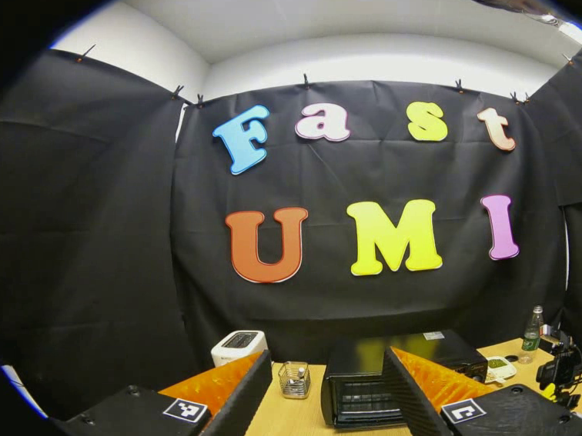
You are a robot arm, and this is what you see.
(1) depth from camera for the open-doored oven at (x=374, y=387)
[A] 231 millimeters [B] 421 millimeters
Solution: [B] 421 millimeters
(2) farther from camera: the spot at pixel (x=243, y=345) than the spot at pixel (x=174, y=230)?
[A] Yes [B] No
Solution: [B] No
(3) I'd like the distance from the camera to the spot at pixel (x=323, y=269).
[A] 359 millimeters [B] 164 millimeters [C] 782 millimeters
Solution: [C] 782 millimeters
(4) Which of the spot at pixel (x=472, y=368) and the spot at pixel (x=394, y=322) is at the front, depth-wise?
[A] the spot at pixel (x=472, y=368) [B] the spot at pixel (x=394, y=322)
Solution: [A] the spot at pixel (x=472, y=368)
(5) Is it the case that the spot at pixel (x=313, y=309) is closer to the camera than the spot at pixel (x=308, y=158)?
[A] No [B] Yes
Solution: [B] Yes
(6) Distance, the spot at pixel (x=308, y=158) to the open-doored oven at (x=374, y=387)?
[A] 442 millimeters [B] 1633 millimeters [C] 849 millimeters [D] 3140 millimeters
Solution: [C] 849 millimeters
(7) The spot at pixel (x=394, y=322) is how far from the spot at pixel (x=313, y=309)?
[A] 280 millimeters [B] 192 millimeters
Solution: [A] 280 millimeters
